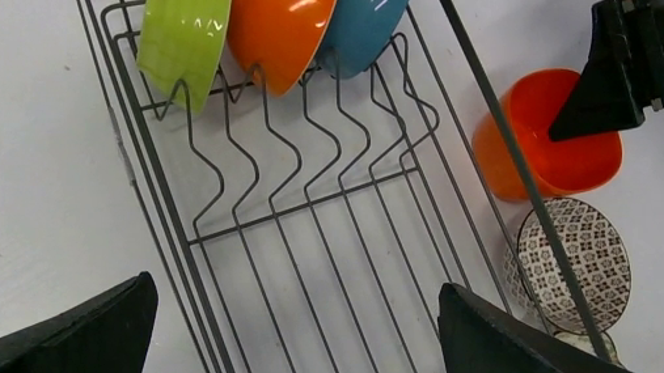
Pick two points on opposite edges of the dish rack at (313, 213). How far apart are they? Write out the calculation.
Actual size ~ 27.2 cm
Opposite edges: (161, 257), (505, 119)
Size in pixels = sqrt((505 - 161)**2 + (257 - 119)**2) = 371 px
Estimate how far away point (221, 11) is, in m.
0.307
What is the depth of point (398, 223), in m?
0.444
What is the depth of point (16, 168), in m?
0.367
